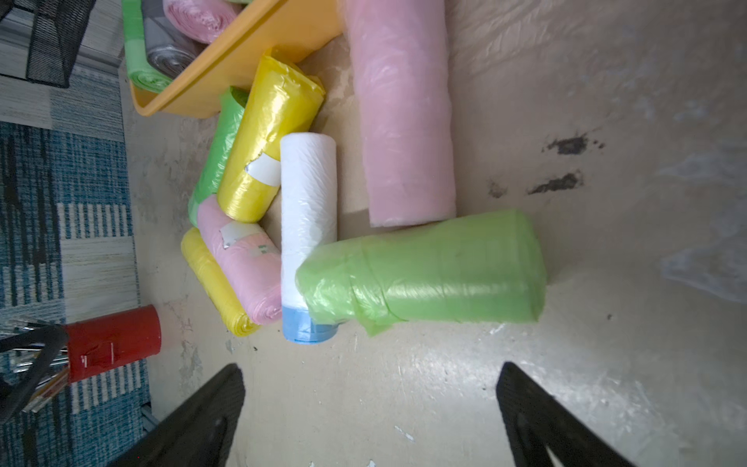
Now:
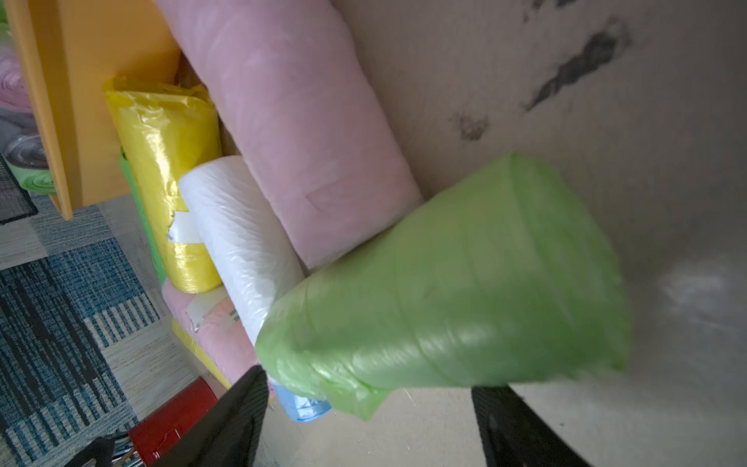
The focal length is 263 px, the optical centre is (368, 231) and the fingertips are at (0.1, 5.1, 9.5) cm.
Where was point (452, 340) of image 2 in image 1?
[464, 290]
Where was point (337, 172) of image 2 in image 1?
[424, 179]
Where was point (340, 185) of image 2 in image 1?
[422, 187]
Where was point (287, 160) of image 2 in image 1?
[399, 161]
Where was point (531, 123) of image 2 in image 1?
[528, 201]
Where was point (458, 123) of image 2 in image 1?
[490, 184]
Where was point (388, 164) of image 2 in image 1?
[449, 189]
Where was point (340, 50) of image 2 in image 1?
[448, 119]
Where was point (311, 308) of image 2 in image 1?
[368, 252]
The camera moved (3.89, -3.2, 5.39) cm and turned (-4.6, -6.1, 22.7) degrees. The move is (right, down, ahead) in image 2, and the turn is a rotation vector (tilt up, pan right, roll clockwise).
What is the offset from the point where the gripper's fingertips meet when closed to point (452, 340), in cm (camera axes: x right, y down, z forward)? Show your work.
In image 1: (464, 290)
Lens distortion: small
Corrected for the turn = (464, 290) rotated by (4.6, 6.1, -22.7) degrees = (508, 222)
Shift in y = 222 − 340 = -118 px
Pixels from centre = 222 − 231 = -9 px
Depth = (focal length × move down − pixels from centre × move ahead) / shift = (263 × (-3.2) − (-9) × 5.39) / (-118) = (-841.6 − (-48.51)) / (-118) = -793.09 / (-118) = 6.7 cm
Right of the camera ≈ 2.2 cm
Down from the camera ≈ 2.6 cm
From the fingertips = (right, down, depth) − fingertips = (2.2, 2.6, 6.7) − (0.1, 5.1, 9.5) = (2.1, -2.5, -2.8) cm
Is that point where the fingertips would close? no
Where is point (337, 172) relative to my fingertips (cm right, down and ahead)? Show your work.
In image 1: (424, 179)
Lens distortion: small
Corrected for the turn = (424, 179) rotated by (4.6, 6.1, -22.7) degrees = (425, 131)
Shift in x = 425 − 337 = 88 px
Pixels from centre = 425 − 368 = 57 px
Depth = (focal length × move right − pixels from centre × move ahead) / shift = (263 × 3.89 − 57 × 5.39) / 88 = (1023.07 − 307.23) / 88 = 715.84 / 88 = 8.1 cm
Right of the camera = (x − centre x) × depth / focal length = (337 − 368) × 8.1 / 263 = -1.0 cm
Down from the camera = (y − centre y) × depth / focal length = (172 − 231) × 8.1 / 263 = -1.8 cm
From the fingertips = (right, down, depth) − fingertips = (-1.0, -1.8, 8.1) − (0.1, 5.1, 9.5) = (-1.1, -6.9, -1.4) cm
Is that point where the fingertips would close? no
